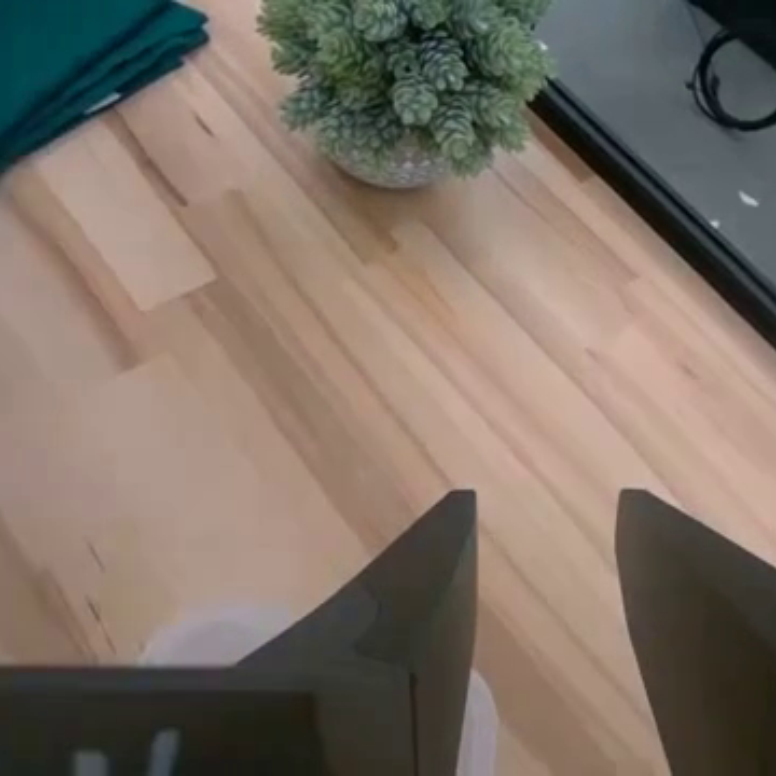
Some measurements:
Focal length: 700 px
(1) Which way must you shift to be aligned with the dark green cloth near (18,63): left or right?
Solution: Should be left.
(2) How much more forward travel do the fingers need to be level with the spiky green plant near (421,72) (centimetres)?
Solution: 25.8 centimetres from the fingertips.
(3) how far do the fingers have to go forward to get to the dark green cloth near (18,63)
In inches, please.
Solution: Around 12.9 inches to go.
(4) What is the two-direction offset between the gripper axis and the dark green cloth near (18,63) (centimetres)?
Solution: The alignment correction needed for the dark green cloth near (18,63) in the gripper frame is 27.3 centimetres to the left and 9.2 centimetres up.
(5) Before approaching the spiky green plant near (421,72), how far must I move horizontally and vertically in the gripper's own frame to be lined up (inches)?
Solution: It's 1.7 inches to the left and 3.2 inches up in the gripper's frame.
